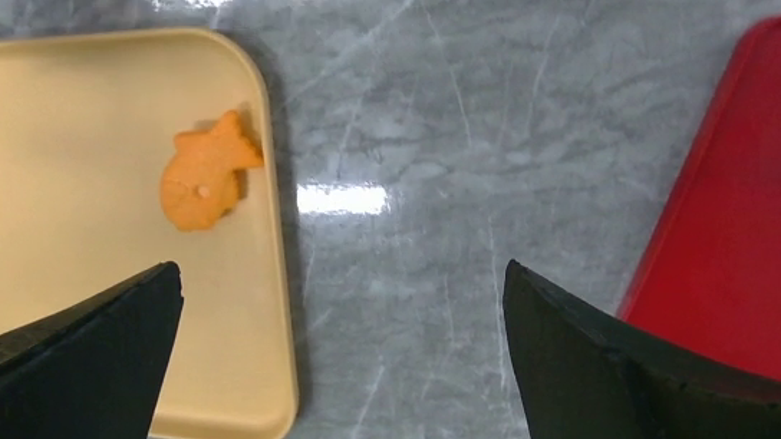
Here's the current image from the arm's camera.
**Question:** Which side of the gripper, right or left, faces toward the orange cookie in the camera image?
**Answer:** left

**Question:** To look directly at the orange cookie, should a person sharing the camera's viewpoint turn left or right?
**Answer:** left

